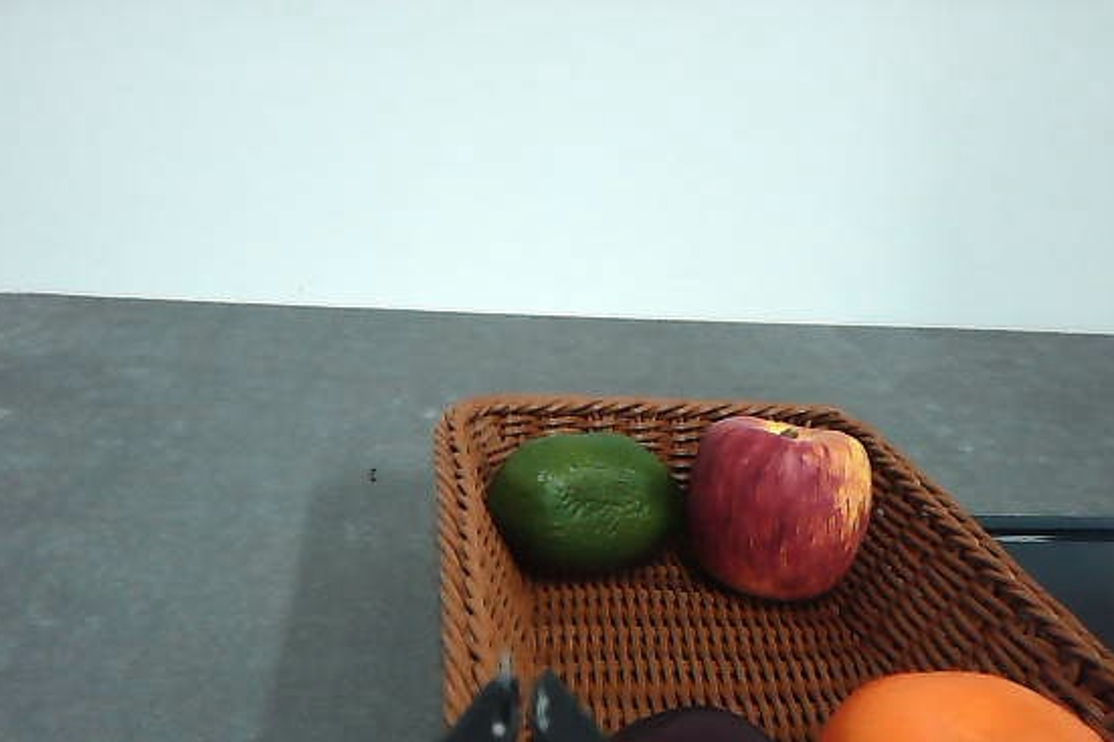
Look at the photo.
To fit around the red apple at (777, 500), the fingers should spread 6.8 centimeters.
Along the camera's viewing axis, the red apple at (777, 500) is 34.1 centimeters out.
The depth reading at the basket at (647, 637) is 34.9 centimeters.
